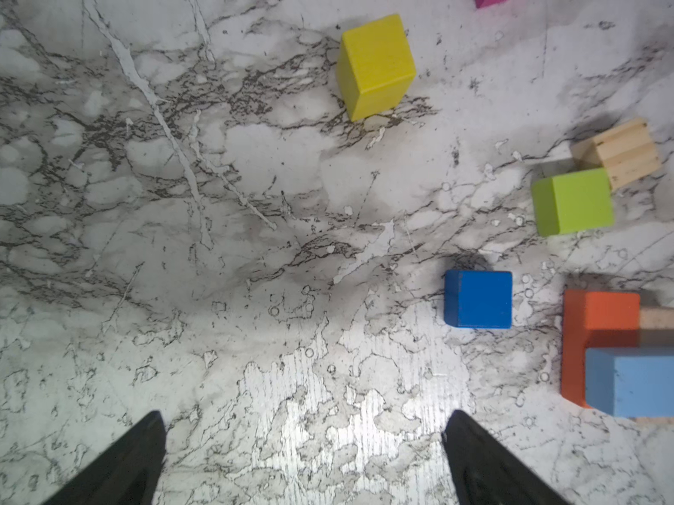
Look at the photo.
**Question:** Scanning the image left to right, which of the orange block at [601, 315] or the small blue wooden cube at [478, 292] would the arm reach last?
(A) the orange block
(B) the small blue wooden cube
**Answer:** A

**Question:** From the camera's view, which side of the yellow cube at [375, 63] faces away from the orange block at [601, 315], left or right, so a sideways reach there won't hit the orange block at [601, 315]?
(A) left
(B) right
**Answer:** A

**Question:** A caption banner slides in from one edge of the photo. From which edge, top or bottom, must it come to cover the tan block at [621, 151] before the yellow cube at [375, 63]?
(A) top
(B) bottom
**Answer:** B

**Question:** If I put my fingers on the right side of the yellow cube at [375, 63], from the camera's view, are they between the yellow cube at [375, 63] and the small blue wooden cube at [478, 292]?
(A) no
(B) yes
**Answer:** B

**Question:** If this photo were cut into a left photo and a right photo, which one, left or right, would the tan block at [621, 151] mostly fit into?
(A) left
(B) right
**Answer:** B

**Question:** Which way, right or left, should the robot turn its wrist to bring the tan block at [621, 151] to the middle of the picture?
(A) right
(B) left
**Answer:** A

